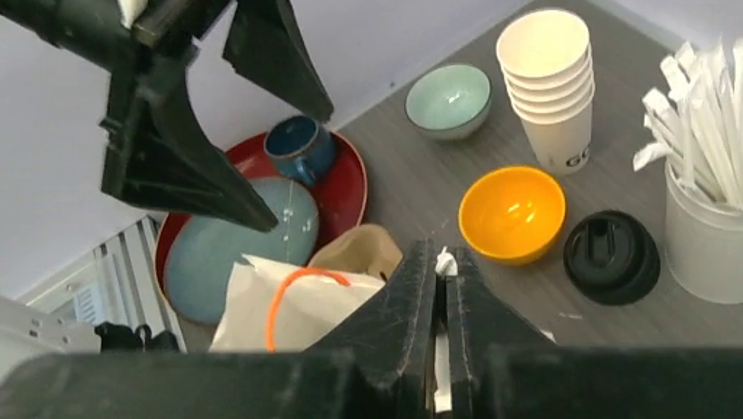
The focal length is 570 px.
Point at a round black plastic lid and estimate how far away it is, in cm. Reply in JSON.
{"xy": [611, 254], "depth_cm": 53.9}
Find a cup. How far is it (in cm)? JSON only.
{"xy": [299, 145], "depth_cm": 76.1}
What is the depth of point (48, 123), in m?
0.68
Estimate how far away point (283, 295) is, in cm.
35.4
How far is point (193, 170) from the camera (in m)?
0.28
